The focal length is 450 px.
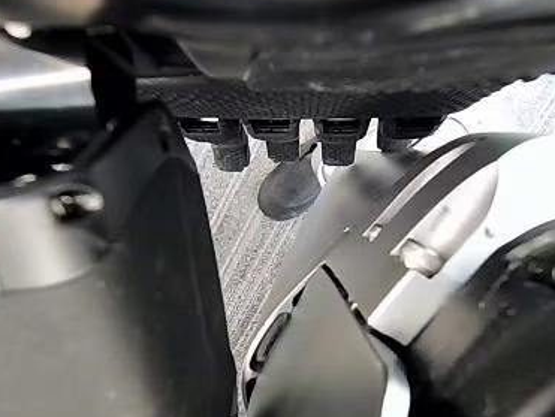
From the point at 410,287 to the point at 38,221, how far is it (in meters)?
0.059

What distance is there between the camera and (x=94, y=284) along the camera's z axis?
5.0cm

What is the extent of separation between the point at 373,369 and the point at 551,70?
0.049 meters

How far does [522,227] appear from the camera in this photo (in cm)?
8.1

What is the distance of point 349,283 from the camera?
0.091m

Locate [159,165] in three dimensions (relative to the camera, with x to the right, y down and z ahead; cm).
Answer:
(-1.5, -0.5, 6.0)

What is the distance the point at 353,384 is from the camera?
67 mm

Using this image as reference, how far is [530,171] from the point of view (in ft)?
0.302

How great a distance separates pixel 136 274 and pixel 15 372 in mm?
18

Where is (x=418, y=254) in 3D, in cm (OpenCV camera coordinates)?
(2.6, 0.9, 8.4)

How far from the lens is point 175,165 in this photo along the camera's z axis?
0.063m

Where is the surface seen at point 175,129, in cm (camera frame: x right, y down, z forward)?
(-1.4, -1.1, 6.6)

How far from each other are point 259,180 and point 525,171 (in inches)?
21.72

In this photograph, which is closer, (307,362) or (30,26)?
(30,26)

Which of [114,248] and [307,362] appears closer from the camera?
[114,248]

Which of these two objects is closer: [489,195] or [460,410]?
[460,410]

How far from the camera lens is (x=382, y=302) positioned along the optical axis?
0.078 m

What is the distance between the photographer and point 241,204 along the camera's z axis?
25.32 inches

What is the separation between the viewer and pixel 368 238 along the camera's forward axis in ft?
0.323
